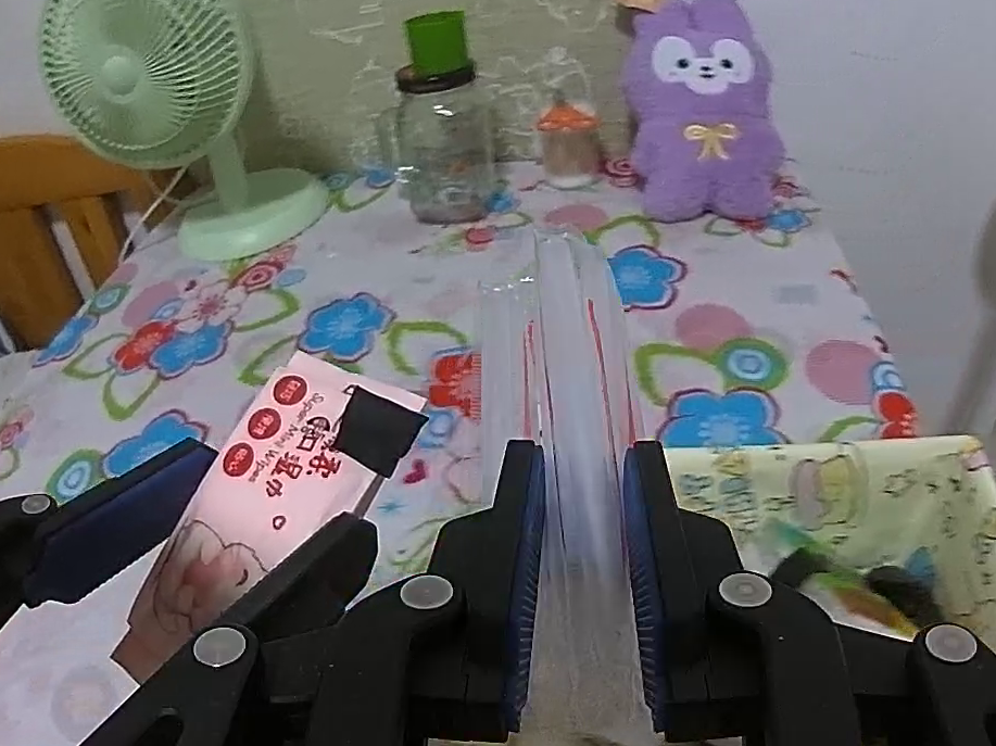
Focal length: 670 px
Q1. From this vantage point, how far off is the green desk fan @ (141, 41), in mm?
A1. 414

Q2. Wider than 200 millimeters? I mean the purple plush toy @ (696, 76). (yes/no)
A2. no

